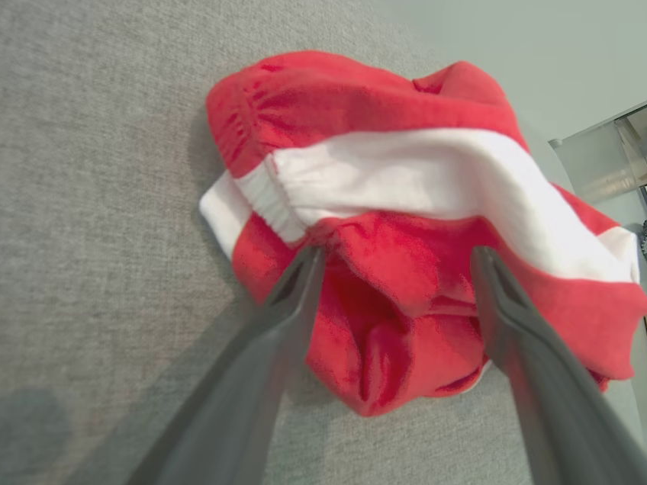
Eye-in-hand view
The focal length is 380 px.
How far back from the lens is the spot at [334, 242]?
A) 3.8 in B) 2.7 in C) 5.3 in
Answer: A
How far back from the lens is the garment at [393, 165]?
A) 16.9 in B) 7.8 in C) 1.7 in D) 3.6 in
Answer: D
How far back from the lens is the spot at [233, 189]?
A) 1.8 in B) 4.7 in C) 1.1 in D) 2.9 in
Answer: B
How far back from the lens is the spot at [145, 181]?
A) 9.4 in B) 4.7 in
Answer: B
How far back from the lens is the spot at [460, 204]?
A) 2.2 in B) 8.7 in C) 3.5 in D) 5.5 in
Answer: C
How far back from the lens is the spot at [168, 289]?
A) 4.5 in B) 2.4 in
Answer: A
